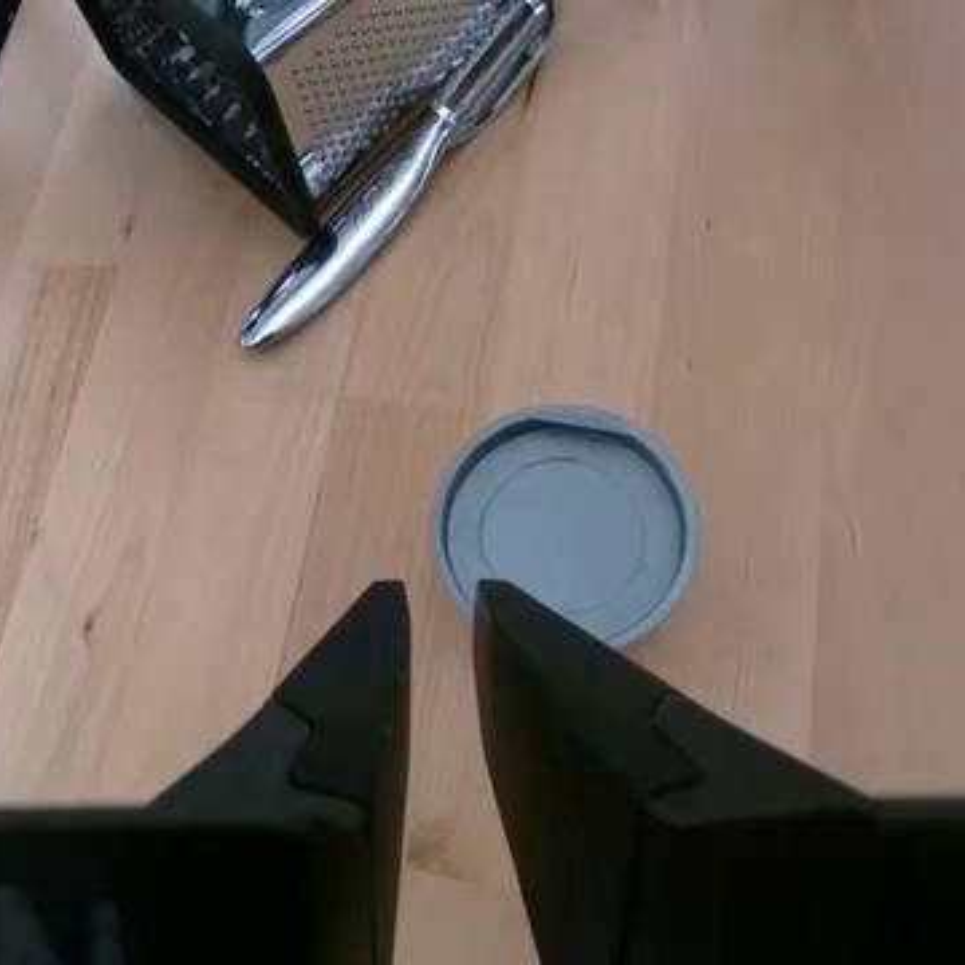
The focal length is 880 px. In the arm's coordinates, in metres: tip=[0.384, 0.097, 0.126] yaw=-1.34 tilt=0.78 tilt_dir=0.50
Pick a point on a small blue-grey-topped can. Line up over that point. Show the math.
Small blue-grey-topped can: at (564, 499)
Spot straight below the gripper: (537, 741)
Error right in the picture: about 0.012 m
Error up in the picture: about 0.056 m
Picture right, in the arm's axes = (cos(yaw), sin(yaw)) = (cos(-1.34), sin(-1.34)) = (0.229, -0.973)
Picture up, in the arm's axes = (-sin(yaw), cos(yaw)) = (0.973, 0.229)
Move = error right * picture right + error up * picture up = 0.012 * (0.229, -0.973) + 0.056 * (0.973, 0.229) = (0.057, 0.001) m
Target = tip + move = (0.384, 0.097) + (0.057, 0.001) = (0.441, 0.098) m
Length of the move = sqrt(0.057^2 + 0.001^2) = 0.057 m
Already lined up (within 0.02 m)? 0.057 >= 0.02, so no
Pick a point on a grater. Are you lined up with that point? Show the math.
Grater: at (290, 81)
Spot straight below the gripper: (537, 741)
Error right in the picture: about -0.052 m
Error up in the picture: about 0.176 m
Picture right, in the arm's axes = (cos(yaw), sin(yaw)) = (cos(-1.34), sin(-1.34)) = (0.229, -0.973)
Picture up, in the arm's axes = (-sin(yaw), cos(yaw)) = (0.973, 0.229)
Move = error right * picture right + error up * picture up = -0.052 * (0.229, -0.973) + 0.176 * (0.973, 0.229) = (0.159, 0.091) m
Target = tip + move = (0.384, 0.097) + (0.159, 0.091) = (0.543, 0.188) m
Length of the move = sqrt(0.159^2 + 0.091^2) = 0.183 m
Lined up (within 0.02 m)? 0.183 >= 0.02, so no
